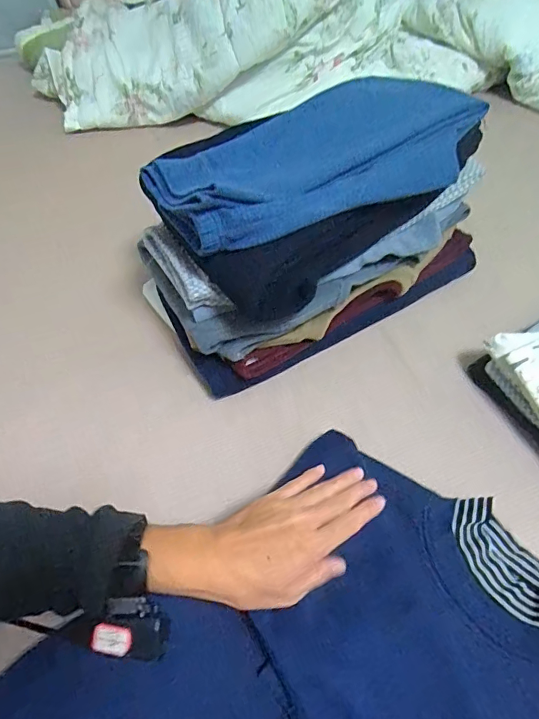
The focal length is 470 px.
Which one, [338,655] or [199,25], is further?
[199,25]

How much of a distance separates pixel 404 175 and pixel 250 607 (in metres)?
0.423

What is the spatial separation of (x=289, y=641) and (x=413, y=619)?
0.113 metres

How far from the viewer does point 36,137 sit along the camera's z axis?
2.912 ft

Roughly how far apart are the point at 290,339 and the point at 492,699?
1.234 feet

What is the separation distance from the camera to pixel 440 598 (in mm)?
427

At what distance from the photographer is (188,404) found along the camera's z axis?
22.47 inches

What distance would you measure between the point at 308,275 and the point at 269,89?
54.3 centimetres

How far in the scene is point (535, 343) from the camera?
509mm

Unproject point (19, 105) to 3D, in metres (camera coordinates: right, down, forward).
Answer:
(-0.511, -0.519, 0.954)

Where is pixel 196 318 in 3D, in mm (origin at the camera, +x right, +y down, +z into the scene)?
(-80, -45, 509)

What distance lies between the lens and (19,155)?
0.895m

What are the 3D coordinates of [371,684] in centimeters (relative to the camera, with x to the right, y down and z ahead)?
(8.4, 27.1, 38.9)

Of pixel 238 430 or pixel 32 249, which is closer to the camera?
pixel 238 430

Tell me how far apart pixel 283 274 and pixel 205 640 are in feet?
1.127

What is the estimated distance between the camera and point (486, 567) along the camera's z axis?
43.8 centimetres

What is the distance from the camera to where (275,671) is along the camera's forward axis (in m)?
0.393

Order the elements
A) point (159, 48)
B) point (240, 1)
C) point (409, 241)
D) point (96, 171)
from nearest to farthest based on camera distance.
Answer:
point (409, 241) → point (240, 1) → point (159, 48) → point (96, 171)

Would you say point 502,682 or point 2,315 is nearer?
point 502,682

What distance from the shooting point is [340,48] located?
32.13 inches

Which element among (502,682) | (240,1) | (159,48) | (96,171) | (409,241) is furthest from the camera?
(96,171)

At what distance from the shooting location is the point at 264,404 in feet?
1.854

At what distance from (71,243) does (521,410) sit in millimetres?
850
